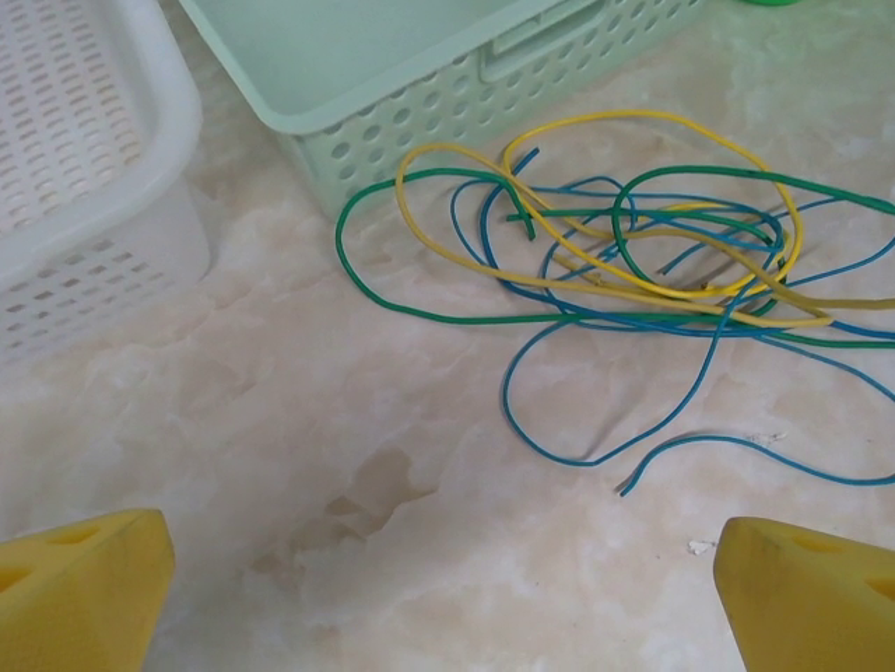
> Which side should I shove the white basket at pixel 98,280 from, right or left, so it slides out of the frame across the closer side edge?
right
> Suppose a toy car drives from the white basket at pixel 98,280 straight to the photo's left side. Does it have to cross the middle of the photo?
no
